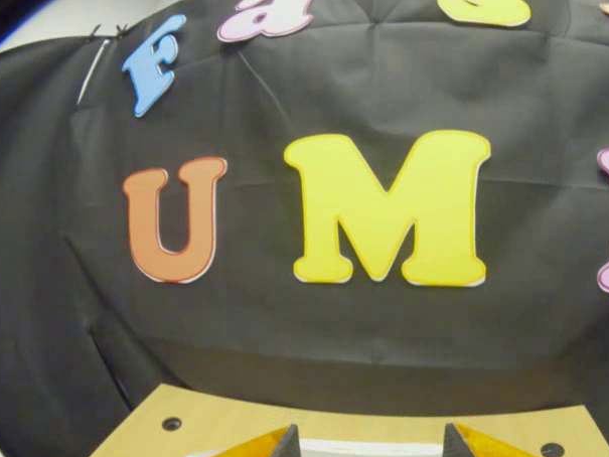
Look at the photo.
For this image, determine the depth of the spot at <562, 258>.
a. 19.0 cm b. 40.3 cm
b

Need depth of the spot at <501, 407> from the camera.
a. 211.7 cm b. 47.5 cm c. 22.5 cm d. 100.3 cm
b

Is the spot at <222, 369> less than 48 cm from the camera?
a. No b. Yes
a

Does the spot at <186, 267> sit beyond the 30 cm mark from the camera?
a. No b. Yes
b

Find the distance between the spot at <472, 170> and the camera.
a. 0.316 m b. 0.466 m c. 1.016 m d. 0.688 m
b

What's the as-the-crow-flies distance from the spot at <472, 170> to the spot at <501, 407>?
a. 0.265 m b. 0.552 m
b

